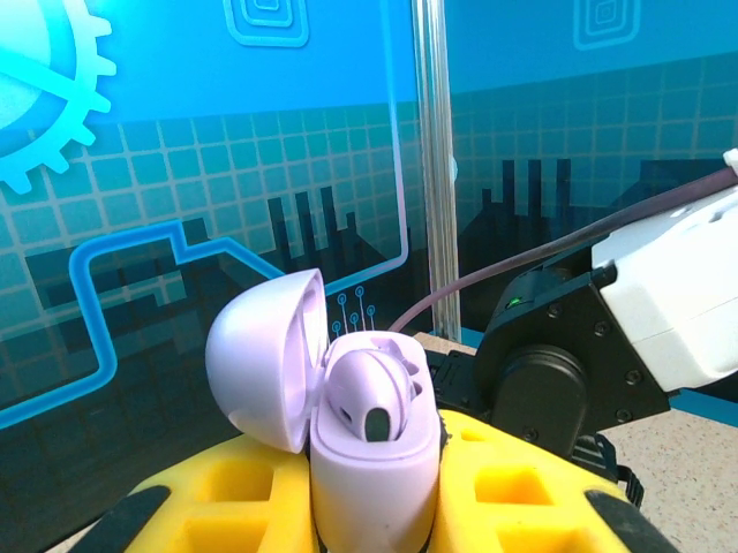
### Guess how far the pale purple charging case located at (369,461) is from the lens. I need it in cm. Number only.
5.9

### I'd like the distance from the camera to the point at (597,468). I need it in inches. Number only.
7.9

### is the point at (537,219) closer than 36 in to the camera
Yes

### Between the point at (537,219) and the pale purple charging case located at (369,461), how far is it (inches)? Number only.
26.9

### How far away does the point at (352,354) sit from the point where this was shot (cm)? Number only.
6.8

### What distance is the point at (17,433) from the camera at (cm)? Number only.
42.5

